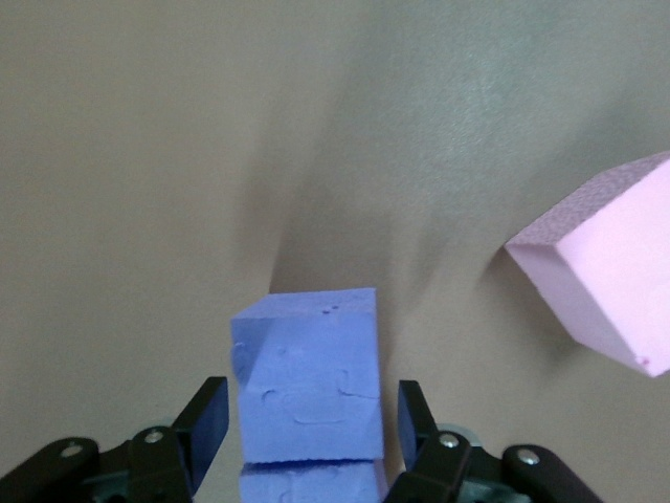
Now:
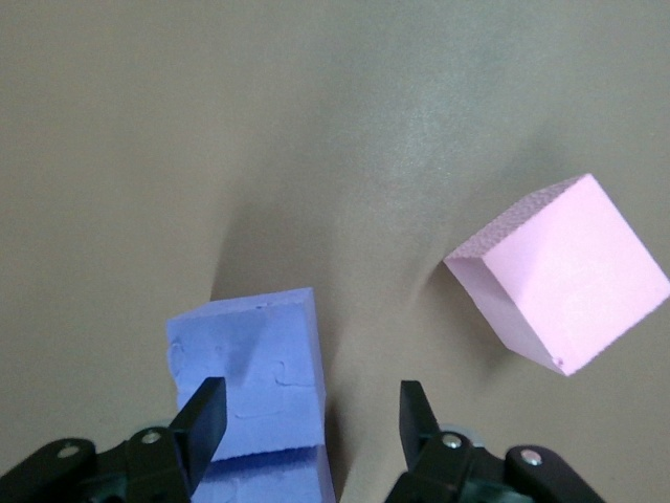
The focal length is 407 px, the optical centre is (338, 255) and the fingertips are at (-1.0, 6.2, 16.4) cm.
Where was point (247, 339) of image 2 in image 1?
[311, 344]
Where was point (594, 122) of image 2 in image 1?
out of view
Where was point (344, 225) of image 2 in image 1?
[397, 210]
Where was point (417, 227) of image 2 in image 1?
[475, 210]
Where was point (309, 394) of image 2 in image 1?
[372, 407]
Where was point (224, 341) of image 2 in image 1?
[288, 344]
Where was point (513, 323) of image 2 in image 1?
[588, 316]
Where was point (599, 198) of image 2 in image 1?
out of view
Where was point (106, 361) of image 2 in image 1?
[163, 350]
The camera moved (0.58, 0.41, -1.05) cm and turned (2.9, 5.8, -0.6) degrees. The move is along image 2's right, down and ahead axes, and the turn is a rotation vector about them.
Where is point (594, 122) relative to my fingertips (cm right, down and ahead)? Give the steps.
In image 1: out of view, so can't triangulate
Estimated depth ~ 23.0 cm
Right of the camera ~ 14.6 cm
Down from the camera ~ -7.6 cm
From the fingertips = (right, down, depth) - fingertips = (14.6, -7.6, 23.0) - (-1.0, 6.2, 16.4) = (15.6, -13.8, 6.6) cm
Between the fingers? no
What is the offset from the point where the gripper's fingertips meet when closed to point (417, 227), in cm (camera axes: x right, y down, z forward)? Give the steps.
In image 1: (475, 210)
Lens distortion: small, but the point shifts too little to triangulate reliably
Estimated depth ~ 23.0 cm
Right of the camera = (x - centre x) * depth / focal length = (417 - 338) * 23.0 / 407 = 4.5 cm
Down from the camera = (y - centre y) * depth / focal length = (227 - 255) * 23.0 / 407 = -1.6 cm
From the fingertips = (right, down, depth) - fingertips = (4.5, -1.6, 23.0) - (-1.0, 6.2, 16.4) = (5.5, -7.8, 6.6) cm
Between the fingers? no
